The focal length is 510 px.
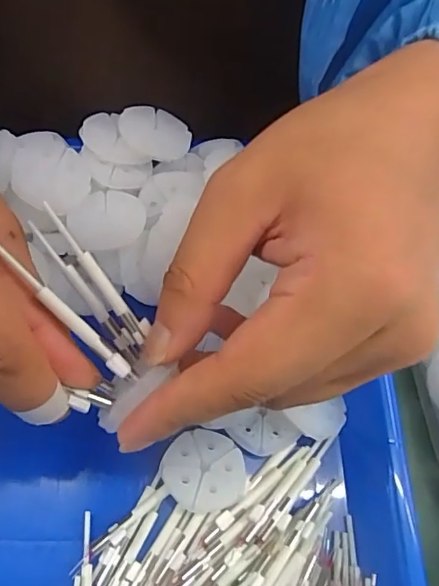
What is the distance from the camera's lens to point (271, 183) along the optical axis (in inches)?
6.21

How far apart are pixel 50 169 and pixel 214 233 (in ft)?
0.410

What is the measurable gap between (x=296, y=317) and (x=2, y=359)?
80 mm

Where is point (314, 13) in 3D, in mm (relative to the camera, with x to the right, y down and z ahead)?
(37, -113, 226)

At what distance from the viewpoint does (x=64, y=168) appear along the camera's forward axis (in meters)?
0.249

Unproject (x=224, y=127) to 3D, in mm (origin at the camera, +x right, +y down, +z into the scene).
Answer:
(0, -88, 285)

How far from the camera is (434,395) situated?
26.6 centimetres

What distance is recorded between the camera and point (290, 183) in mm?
157

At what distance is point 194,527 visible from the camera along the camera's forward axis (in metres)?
0.221

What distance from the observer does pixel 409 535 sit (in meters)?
0.215

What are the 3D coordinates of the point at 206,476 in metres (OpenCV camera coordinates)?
(-0.007, 0.084, 0.225)

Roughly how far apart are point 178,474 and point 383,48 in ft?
0.661

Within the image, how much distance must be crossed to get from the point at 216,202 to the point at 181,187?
0.340ft

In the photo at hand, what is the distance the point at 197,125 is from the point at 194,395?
0.183 m

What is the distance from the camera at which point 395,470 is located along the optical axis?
0.748 feet

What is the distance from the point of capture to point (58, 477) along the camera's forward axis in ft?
0.776

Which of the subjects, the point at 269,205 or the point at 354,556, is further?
the point at 354,556

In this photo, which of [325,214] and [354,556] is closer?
[325,214]

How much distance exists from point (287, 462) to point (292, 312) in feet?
0.418

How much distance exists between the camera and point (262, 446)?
24.1cm
